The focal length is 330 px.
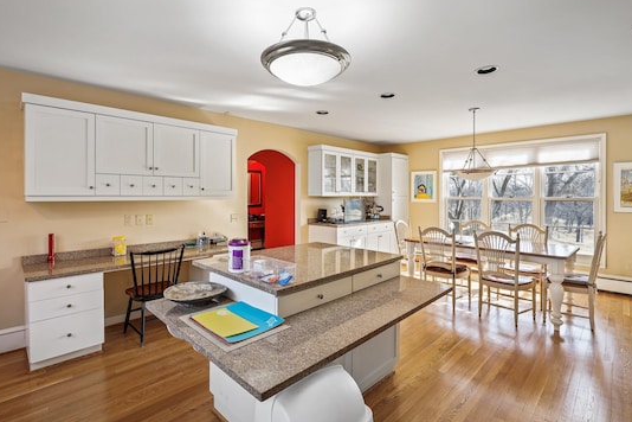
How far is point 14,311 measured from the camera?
286 cm

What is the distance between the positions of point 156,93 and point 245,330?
2906 millimetres

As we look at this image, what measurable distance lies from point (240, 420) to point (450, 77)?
3.13 metres

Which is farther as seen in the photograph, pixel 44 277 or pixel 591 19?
pixel 44 277

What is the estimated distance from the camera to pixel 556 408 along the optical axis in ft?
7.29

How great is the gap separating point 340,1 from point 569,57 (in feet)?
6.63

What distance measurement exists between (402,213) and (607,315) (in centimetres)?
336

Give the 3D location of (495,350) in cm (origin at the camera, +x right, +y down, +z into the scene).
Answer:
(160, 124, 302)

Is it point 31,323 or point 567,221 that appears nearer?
point 31,323

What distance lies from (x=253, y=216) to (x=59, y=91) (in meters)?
4.55

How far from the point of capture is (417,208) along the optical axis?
661 centimetres

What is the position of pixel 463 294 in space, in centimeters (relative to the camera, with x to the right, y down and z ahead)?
(200, 113, 457)

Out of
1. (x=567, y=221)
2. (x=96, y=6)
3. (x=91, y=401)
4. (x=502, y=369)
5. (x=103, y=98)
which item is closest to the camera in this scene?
(x=96, y=6)

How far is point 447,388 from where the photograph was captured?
8.01 ft

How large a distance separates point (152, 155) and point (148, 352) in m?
1.85

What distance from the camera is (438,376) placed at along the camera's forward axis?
102 inches

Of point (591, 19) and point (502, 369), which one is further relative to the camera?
point (502, 369)

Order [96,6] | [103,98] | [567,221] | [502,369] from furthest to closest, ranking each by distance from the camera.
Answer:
[567,221], [103,98], [502,369], [96,6]

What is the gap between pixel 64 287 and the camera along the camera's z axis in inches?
104

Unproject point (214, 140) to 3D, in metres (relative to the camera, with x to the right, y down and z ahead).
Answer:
(-1.17, -0.82, 3.75)

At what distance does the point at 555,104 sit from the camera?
394 cm

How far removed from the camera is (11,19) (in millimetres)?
1957

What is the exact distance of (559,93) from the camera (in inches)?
138
